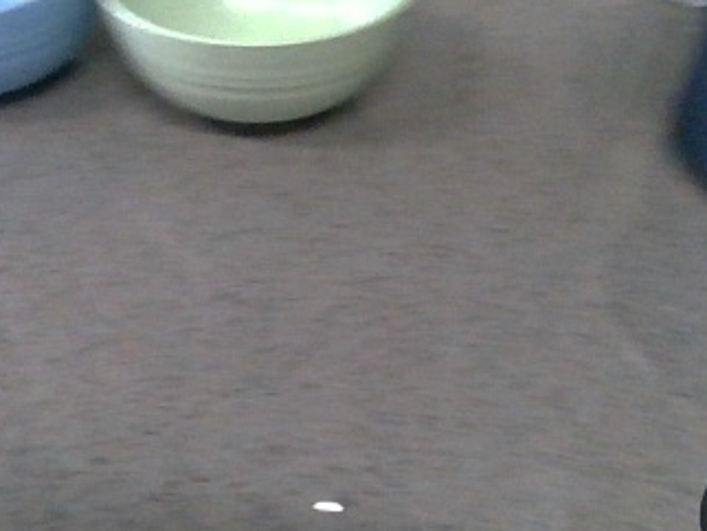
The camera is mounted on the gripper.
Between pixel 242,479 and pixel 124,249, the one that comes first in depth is pixel 242,479.
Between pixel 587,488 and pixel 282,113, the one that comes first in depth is pixel 587,488.
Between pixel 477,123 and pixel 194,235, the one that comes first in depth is pixel 194,235.
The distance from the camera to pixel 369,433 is 26 centimetres.
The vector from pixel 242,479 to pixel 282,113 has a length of 17 centimetres.
